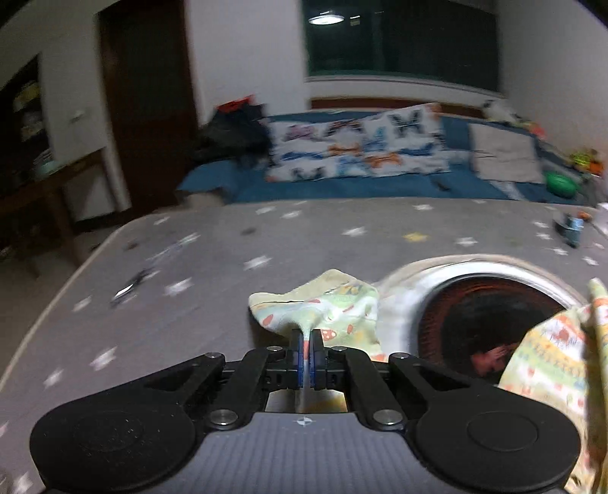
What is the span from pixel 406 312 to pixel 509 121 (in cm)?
235.3

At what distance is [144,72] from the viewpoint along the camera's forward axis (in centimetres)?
154.0

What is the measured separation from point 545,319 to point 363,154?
1610mm

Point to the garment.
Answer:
(326, 307)

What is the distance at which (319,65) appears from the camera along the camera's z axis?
2106 mm

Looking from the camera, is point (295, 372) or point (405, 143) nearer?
point (295, 372)

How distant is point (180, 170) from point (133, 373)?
2.175 m

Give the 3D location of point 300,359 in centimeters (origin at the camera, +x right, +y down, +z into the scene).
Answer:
(-0.2, 3.7, 11.2)

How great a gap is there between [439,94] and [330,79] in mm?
1005

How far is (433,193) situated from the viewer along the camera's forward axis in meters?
1.359

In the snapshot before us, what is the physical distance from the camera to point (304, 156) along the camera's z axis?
1618 mm

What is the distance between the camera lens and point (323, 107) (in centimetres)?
189.0

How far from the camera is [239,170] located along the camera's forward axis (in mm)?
1406

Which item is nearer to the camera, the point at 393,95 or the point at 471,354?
the point at 471,354

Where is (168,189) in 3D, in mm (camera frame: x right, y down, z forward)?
(-1151, -654, 2099)

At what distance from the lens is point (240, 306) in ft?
0.919

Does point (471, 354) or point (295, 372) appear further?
point (471, 354)

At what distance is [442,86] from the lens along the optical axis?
197.8 centimetres
